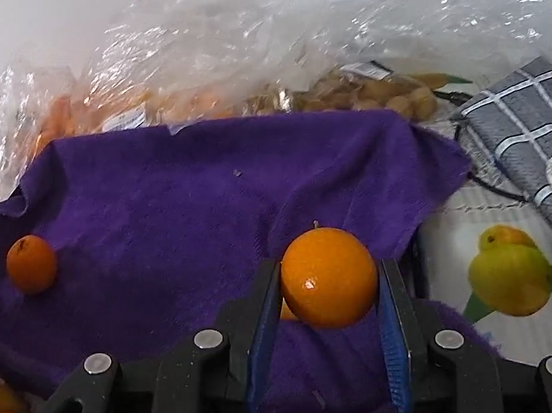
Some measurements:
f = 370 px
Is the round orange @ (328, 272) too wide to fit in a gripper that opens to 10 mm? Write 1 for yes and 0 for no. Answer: 1
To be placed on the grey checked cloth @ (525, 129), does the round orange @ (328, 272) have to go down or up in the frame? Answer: up
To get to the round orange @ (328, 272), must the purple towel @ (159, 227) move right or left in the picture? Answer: right
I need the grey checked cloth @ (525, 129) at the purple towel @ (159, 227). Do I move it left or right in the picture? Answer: left
